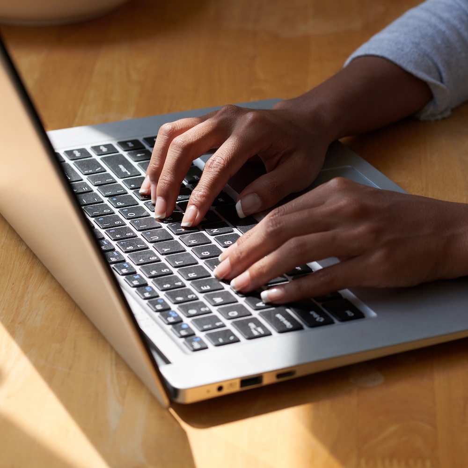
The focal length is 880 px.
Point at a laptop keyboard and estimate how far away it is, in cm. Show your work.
Location: (183, 253)
Edge pixels: (59, 157), (283, 332)
Size in pixels = sqrt((283 - 59)^2 + (332 - 157)^2) = 284 px
Physical size: about 18.7 cm
Depth = focal length * physical size / size in pixels = 880 * 18.7 / 284 = 57.9 cm
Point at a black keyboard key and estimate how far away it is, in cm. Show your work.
Location: (310, 313)
Edge pixels: (288, 303), (333, 323)
Size in pixels = sqrt((333 - 288)^2 + (323 - 303)^2) = 49 px
Physical size: about 2.9 cm
Depth = focal length * physical size / size in pixels = 880 * 2.9 / 49 = 52.1 cm
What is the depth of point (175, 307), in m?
0.529
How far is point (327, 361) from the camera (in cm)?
50.2
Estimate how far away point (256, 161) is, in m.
0.698
